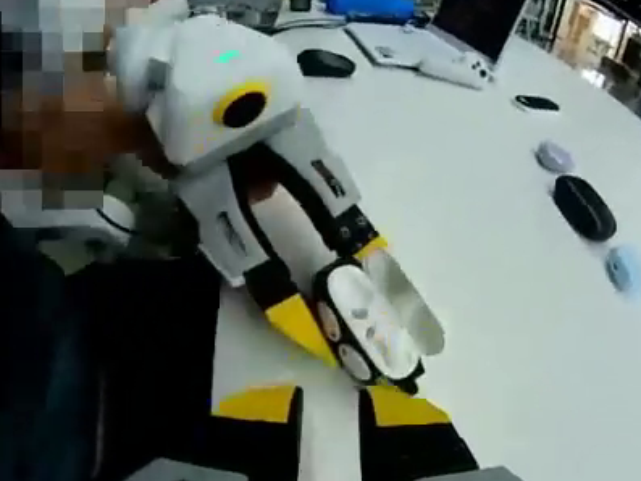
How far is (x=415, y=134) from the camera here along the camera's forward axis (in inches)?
14.65

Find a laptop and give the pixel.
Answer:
(454,20)

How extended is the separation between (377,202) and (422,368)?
16.4 centimetres

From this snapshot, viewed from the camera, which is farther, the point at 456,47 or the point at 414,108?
the point at 456,47

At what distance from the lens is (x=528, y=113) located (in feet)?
1.561

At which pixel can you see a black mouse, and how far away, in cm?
(326, 63), 46.4 cm

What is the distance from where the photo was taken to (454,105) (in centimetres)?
44.7

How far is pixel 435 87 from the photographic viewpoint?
19.23 inches

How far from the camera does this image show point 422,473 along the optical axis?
0.062 meters

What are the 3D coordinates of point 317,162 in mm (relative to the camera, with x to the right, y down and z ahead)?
(-2, -44, 187)

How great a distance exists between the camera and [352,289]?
0.166 m

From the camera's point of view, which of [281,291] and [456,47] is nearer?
[281,291]

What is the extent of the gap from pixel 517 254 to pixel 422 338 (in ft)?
0.524

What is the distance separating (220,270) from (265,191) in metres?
0.071

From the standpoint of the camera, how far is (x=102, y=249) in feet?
1.214

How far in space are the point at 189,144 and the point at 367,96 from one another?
14.18 inches

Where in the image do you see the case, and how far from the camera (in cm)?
[380, 302], 16.4 cm

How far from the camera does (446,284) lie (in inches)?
9.04

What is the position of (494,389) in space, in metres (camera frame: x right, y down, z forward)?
(0.105, 0.093, 0.175)

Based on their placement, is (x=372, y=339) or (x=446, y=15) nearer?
(x=372, y=339)
